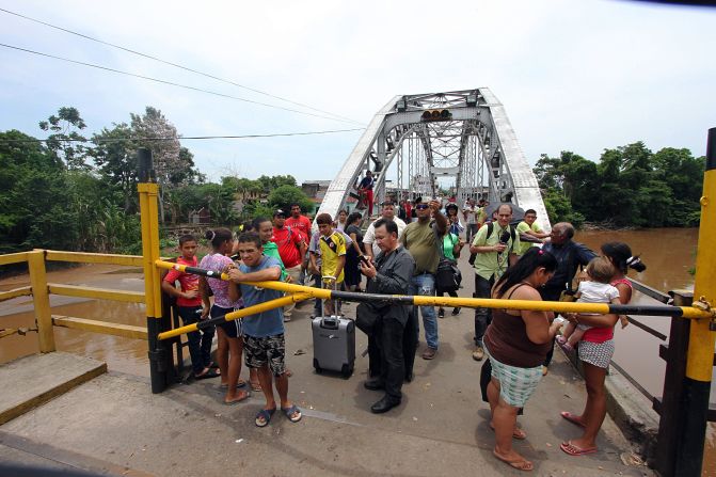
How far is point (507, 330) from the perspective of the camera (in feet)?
6.50

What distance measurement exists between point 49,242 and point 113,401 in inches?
752

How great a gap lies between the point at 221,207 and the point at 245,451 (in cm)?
2774

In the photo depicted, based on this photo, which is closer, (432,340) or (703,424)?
(703,424)

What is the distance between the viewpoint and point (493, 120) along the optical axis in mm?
12539

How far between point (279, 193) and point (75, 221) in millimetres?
17044

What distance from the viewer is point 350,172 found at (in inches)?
416

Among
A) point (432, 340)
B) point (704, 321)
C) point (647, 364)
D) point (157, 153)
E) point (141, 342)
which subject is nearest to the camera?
point (704, 321)

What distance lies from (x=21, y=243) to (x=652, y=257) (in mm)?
30832

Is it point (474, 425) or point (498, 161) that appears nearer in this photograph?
point (474, 425)

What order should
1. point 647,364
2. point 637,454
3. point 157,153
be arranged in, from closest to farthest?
1. point 637,454
2. point 647,364
3. point 157,153

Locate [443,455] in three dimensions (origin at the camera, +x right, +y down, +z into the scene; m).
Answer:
(0.50, 1.27, 2.09)

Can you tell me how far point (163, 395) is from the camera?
8.96 feet

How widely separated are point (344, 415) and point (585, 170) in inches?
1341

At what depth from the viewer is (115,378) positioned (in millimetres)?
2988

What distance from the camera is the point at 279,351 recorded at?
8.08ft

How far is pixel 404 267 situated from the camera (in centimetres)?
279

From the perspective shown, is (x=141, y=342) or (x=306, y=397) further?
(x=141, y=342)

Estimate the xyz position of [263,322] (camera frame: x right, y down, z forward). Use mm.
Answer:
(-654, 580, 2445)

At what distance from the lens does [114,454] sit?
6.89 ft

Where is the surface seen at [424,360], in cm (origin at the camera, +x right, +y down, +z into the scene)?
(65, 120, 350)

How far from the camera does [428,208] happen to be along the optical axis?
12.2 ft

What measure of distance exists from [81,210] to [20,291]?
60.9ft
